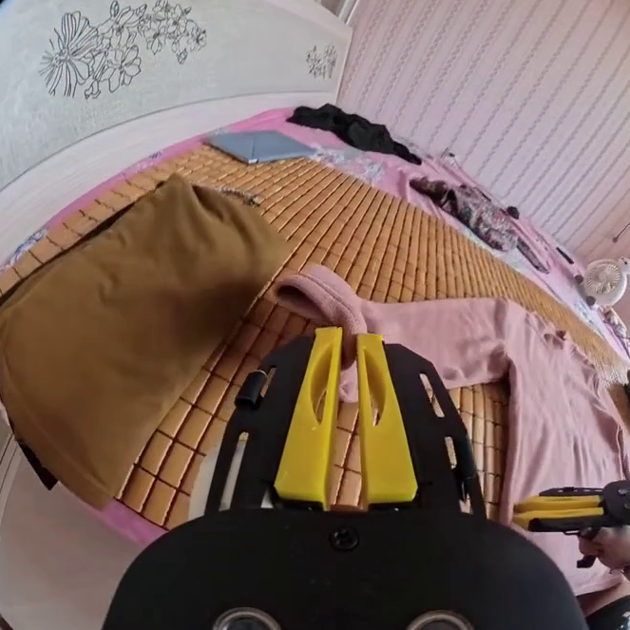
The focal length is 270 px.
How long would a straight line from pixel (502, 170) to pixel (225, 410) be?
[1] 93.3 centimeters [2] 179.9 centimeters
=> [2] 179.9 centimeters
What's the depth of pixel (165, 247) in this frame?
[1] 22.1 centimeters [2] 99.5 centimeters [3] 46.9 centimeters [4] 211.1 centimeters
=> [1] 22.1 centimeters
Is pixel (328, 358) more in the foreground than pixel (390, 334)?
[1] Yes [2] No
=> [1] Yes
